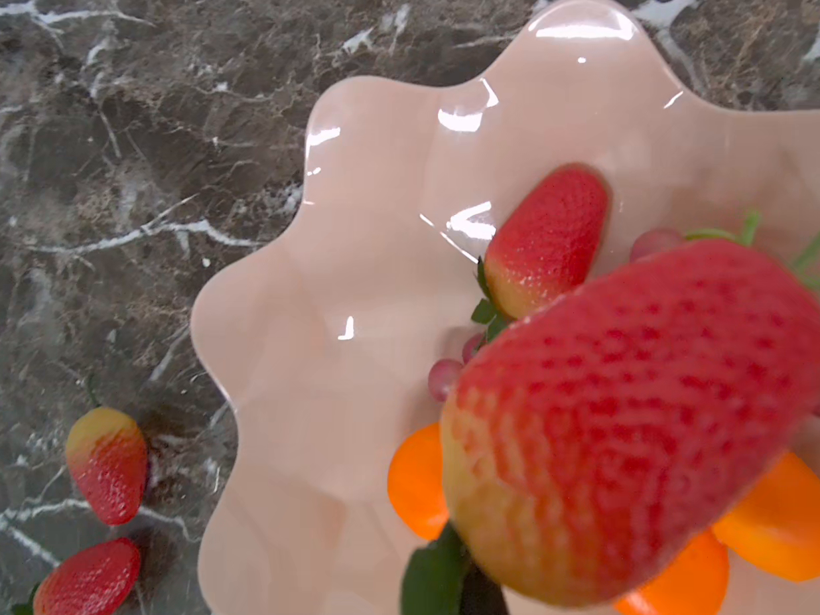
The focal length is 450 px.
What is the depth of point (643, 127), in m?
0.159
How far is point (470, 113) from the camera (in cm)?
17.9
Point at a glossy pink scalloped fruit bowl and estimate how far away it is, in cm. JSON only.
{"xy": [328, 320], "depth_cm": 20.6}
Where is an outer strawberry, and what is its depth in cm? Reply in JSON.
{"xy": [107, 455], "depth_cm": 24.1}
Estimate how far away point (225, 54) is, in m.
0.287
